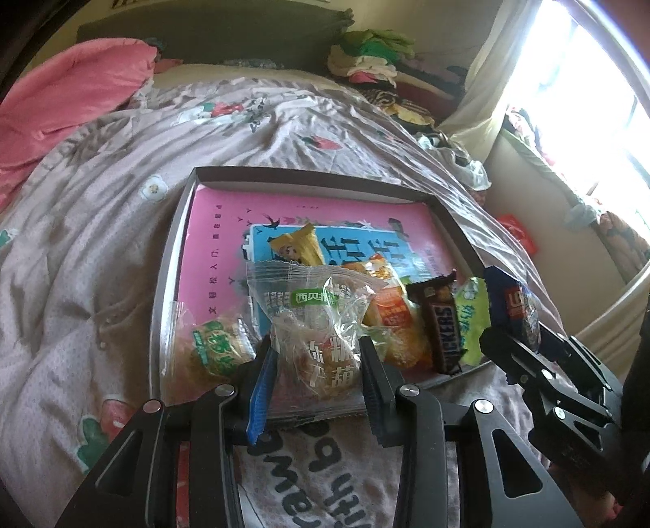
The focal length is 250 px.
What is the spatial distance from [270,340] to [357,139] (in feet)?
1.652

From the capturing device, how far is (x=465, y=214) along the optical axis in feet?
1.191

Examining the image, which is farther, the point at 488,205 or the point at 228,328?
the point at 488,205

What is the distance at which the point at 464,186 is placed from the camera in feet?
3.585

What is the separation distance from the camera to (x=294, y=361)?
0.095 meters

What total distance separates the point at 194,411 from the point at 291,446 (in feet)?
0.274

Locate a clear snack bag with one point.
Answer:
(320, 345)

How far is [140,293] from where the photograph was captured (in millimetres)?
143

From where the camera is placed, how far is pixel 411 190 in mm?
297

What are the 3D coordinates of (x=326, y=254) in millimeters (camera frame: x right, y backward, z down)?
(5, -222, -21)

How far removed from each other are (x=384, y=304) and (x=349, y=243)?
8.6 centimetres

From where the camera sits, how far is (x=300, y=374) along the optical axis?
93 mm

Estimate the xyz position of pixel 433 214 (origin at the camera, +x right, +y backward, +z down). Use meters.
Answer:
(0.150, -0.303, -0.085)

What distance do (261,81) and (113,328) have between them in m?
0.844

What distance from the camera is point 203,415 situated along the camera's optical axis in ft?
0.202

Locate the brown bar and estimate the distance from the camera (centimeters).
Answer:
(441, 321), 16.2 centimeters

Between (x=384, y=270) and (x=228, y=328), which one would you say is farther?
(x=384, y=270)

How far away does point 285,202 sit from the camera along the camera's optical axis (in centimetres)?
25.1

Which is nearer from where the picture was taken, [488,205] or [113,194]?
[113,194]
